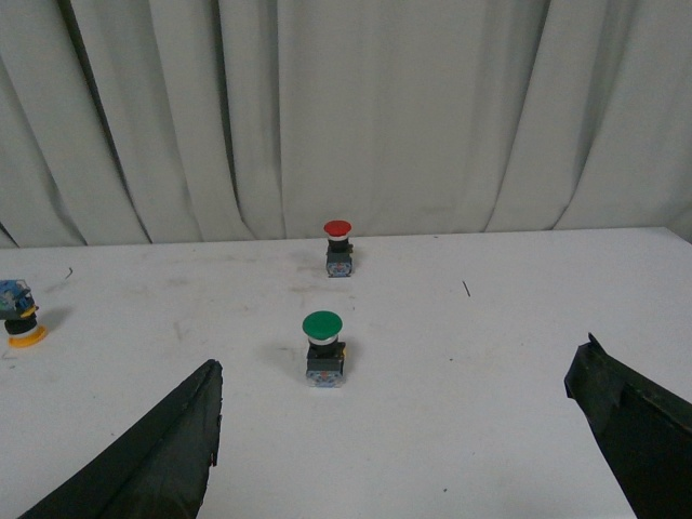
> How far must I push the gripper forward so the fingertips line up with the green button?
256 mm
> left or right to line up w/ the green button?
left
